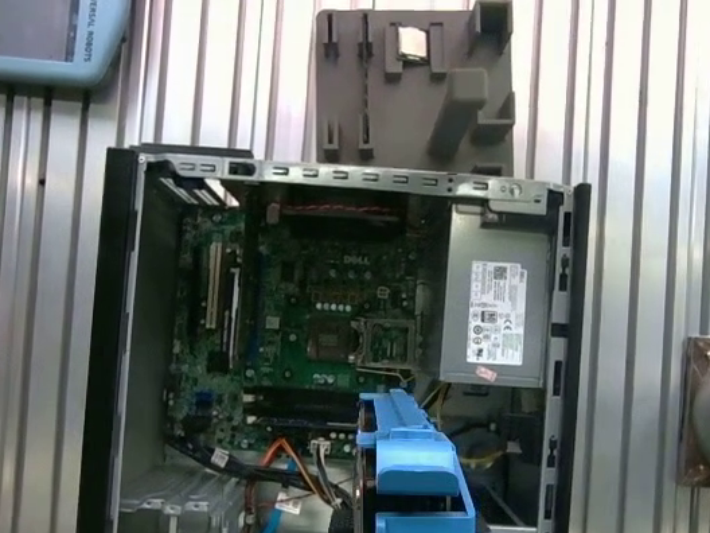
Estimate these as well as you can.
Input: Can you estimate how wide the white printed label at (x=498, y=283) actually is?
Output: 4.2 centimetres
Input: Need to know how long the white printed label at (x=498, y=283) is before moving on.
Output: 7.8 centimetres
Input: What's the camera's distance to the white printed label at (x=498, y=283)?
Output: 40.7 centimetres
